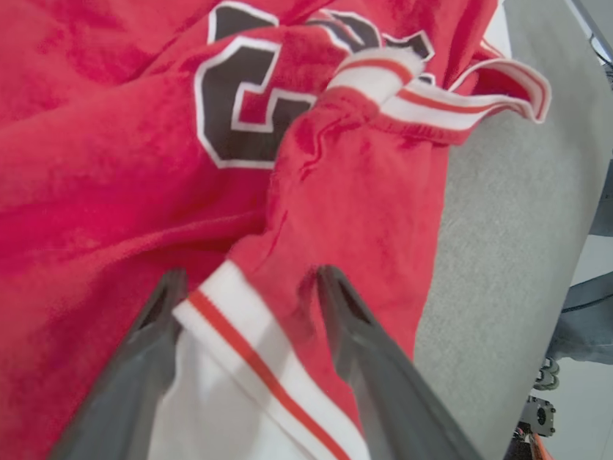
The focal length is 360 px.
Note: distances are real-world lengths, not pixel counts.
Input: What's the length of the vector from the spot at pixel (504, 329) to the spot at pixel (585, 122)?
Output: I get 232 mm.
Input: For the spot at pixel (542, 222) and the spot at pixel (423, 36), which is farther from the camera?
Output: The spot at pixel (542, 222) lies farther out.
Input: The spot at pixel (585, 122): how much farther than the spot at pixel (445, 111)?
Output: The spot at pixel (585, 122) is farther by 160 mm.
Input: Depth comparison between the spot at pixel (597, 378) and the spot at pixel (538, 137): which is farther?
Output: My answer is the spot at pixel (597, 378).
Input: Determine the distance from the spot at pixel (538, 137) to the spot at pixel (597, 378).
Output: Straight line: 1265 mm.
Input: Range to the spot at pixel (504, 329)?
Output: Close to 247 mm.
